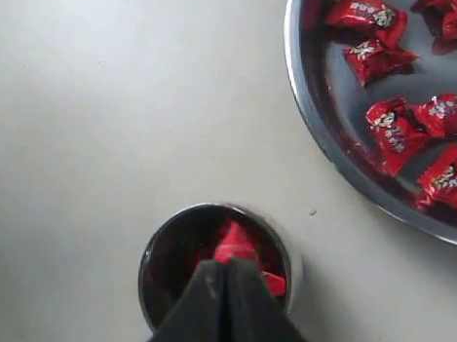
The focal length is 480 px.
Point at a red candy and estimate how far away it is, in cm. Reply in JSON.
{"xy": [365, 16], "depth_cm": 27.7}
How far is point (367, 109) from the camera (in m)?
0.285
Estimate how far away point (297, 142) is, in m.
0.296
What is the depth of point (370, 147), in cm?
27.6
